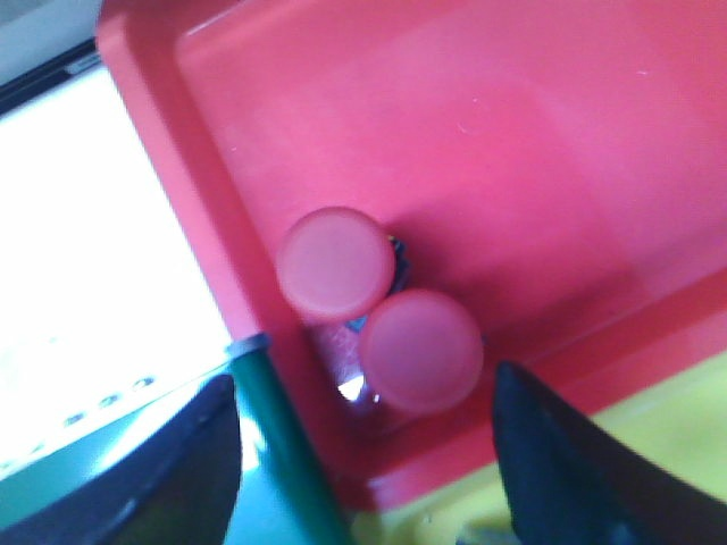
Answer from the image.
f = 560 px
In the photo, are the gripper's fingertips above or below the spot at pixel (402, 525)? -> above
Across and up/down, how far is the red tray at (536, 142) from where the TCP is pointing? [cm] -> right 7.5, then up 3.2
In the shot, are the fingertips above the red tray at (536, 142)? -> no
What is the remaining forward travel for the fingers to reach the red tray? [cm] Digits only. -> 15.6
